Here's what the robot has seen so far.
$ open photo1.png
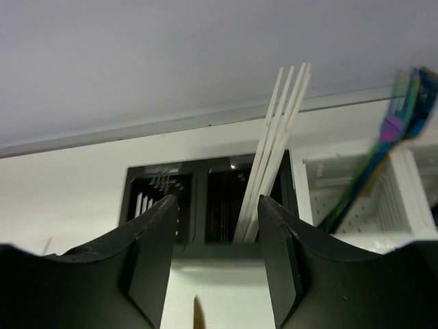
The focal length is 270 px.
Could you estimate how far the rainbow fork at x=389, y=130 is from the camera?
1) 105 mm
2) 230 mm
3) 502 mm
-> 2
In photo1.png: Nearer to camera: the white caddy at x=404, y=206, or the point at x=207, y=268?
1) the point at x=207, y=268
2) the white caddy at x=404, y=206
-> 2
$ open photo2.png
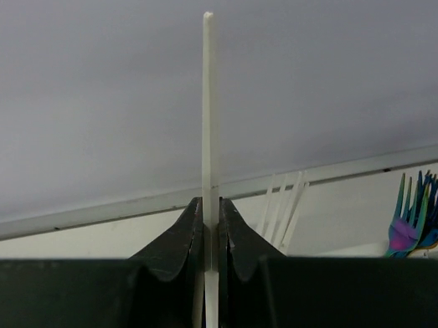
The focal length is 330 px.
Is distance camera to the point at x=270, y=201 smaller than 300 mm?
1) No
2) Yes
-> 1
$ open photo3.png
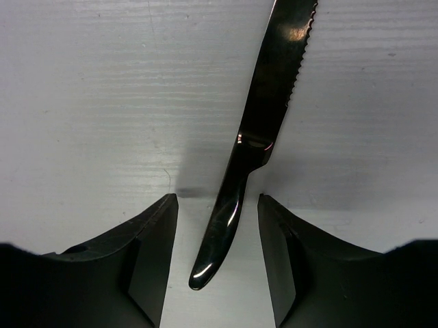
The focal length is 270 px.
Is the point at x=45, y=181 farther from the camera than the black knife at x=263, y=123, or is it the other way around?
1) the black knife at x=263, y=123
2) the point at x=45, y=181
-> 2
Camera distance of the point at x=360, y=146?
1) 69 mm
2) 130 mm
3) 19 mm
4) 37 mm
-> 2
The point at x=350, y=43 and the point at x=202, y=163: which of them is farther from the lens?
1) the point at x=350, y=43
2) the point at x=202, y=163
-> 2
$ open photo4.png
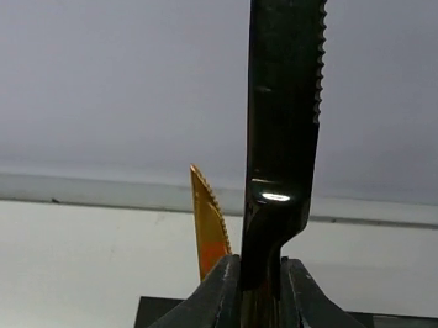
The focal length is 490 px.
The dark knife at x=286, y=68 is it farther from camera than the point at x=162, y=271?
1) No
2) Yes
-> 1
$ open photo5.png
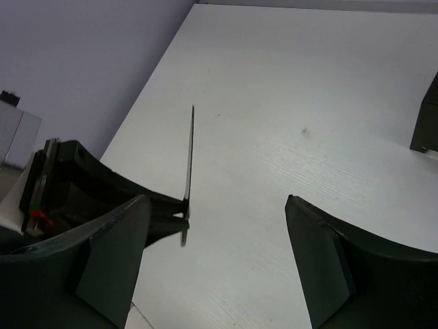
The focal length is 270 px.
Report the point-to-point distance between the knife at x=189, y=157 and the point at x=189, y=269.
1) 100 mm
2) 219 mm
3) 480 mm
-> 2
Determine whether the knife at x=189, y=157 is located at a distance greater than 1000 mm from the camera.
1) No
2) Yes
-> 1
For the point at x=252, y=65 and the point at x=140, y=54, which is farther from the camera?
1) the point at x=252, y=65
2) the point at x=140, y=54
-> 2
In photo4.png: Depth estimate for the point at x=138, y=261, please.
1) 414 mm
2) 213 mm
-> 1
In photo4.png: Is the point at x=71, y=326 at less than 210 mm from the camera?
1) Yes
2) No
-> 2
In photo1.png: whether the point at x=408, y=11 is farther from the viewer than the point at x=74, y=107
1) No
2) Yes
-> 1
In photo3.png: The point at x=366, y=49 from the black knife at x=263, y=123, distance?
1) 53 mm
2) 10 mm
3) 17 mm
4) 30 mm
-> 1
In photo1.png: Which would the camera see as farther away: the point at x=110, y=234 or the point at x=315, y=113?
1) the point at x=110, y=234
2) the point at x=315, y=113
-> 2
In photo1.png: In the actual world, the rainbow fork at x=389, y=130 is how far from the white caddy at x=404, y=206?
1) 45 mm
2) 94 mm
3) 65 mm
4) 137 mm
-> 3
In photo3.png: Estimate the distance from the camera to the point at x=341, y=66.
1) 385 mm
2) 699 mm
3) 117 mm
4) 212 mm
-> 3
